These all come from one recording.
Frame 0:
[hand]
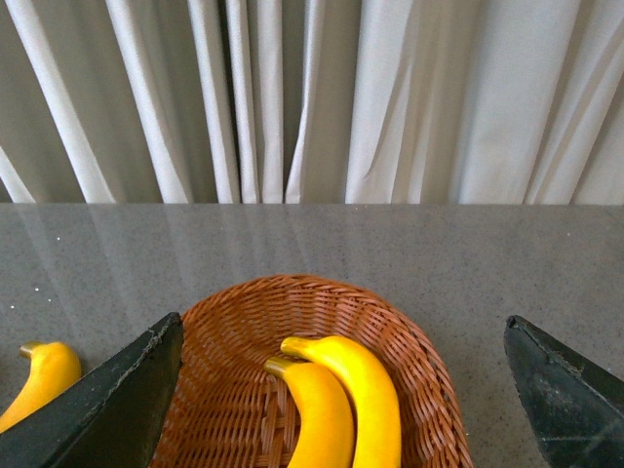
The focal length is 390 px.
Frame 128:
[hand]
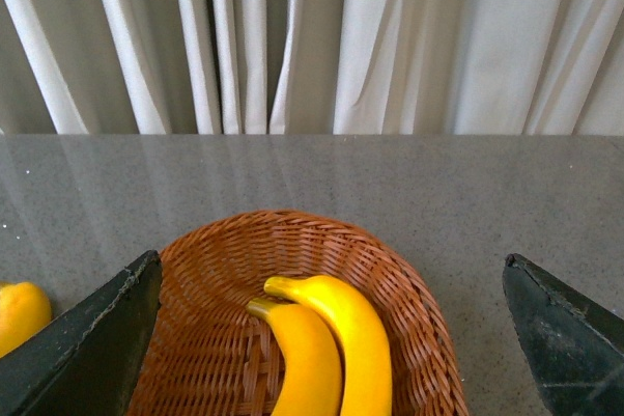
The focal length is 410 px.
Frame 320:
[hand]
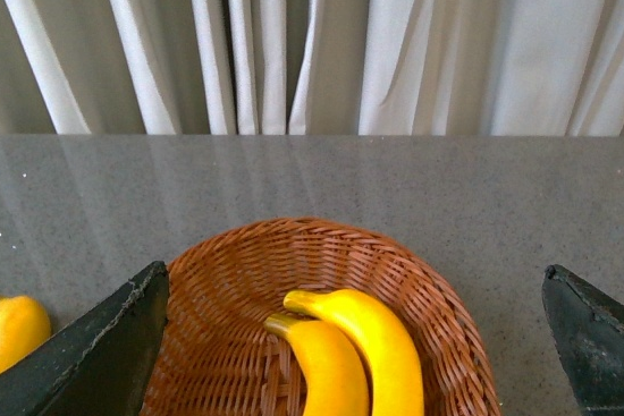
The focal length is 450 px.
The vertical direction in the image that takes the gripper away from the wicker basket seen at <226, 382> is up.
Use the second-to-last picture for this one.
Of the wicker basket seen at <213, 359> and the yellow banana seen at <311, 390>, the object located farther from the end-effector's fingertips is the wicker basket.
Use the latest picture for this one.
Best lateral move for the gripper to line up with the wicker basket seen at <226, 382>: left.
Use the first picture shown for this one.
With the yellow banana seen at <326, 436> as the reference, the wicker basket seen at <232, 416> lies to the left in the picture.
